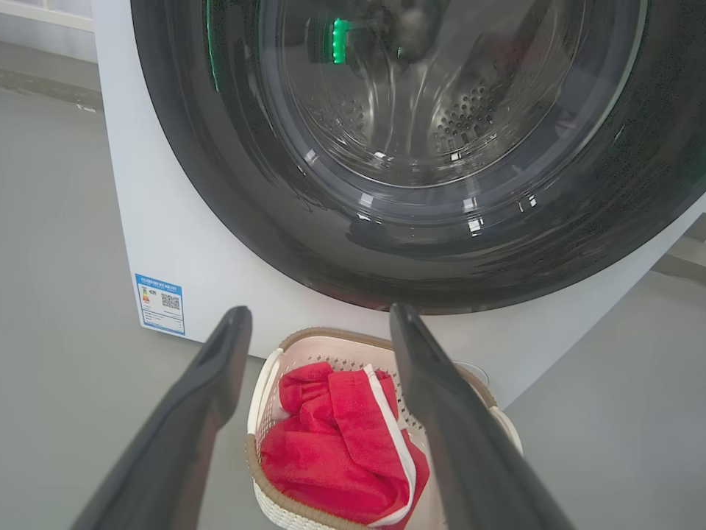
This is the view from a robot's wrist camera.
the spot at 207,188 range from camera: 36 centimeters
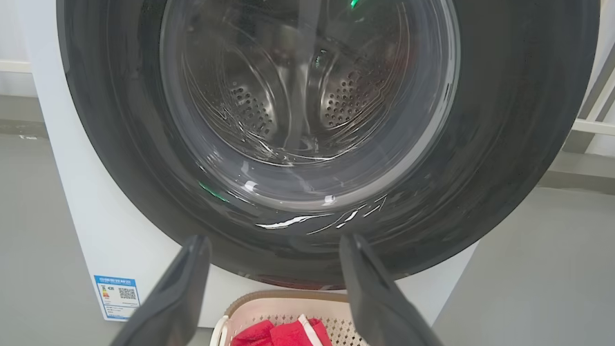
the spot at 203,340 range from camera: 57 centimeters
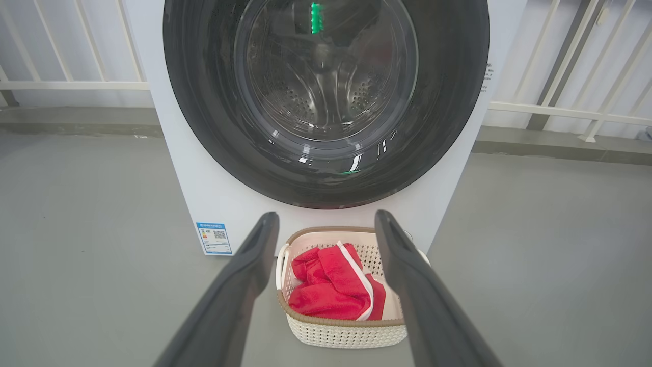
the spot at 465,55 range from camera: 37 centimeters
